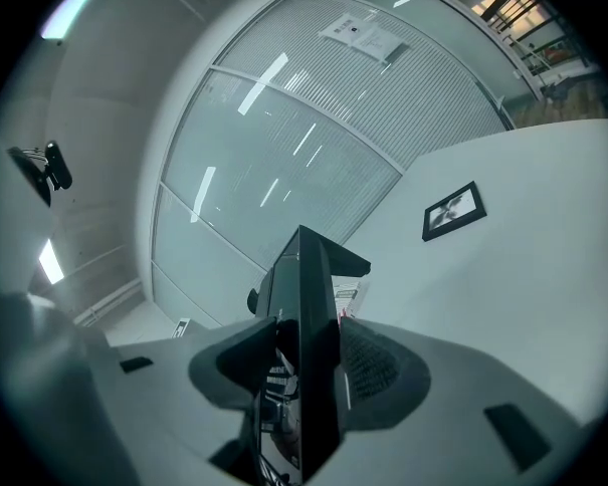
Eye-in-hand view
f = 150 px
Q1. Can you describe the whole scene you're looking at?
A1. A dark gripper reaches into a pale, tilted fisheye view of an indoor room. Large glass panels with white frames fill the upper middle, with reflections of strip lights in them, and a small black-framed picture is on a broad white surface to the right. Bright ceiling lights show on the left, and a warmly lit area is visible in the top right corner.

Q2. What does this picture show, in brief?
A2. It is a wide-angle view past a dark gripper toward a white surface and a glass partition in an indoor room.

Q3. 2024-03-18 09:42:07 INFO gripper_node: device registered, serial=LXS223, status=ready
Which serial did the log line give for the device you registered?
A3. LXS223

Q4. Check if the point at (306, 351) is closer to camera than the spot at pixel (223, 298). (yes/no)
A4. Yes

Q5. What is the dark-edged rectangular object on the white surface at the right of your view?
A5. A black-framed picture

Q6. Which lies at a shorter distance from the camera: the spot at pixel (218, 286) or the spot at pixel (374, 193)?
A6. The spot at pixel (374, 193).

